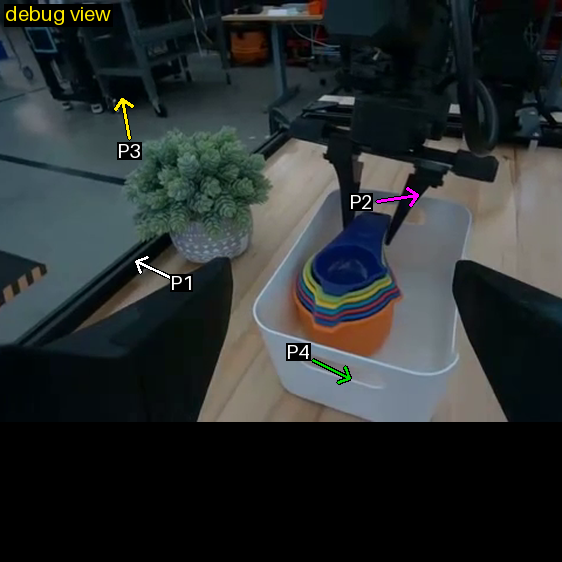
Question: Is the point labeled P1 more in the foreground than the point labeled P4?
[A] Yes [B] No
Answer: [B] No

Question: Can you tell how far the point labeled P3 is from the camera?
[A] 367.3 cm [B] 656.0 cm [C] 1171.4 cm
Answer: [A] 367.3 cm

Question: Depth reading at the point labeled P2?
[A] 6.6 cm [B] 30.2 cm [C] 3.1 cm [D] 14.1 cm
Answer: [B] 30.2 cm

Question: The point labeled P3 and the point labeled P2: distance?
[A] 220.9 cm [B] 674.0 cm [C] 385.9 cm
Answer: [C] 385.9 cm

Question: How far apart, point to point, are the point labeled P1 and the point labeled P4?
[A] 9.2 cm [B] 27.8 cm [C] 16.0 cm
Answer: [B] 27.8 cm

